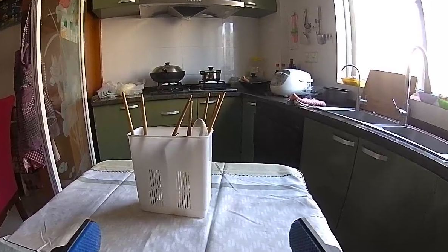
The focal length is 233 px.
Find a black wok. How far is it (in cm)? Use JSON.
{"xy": [167, 75], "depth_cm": 194.2}
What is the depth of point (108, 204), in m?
0.475
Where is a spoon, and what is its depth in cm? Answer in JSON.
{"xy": [199, 128], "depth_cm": 40.6}
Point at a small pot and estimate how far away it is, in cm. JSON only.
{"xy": [211, 75], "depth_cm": 208.4}
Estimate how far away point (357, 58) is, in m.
1.276
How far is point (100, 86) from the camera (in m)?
2.113
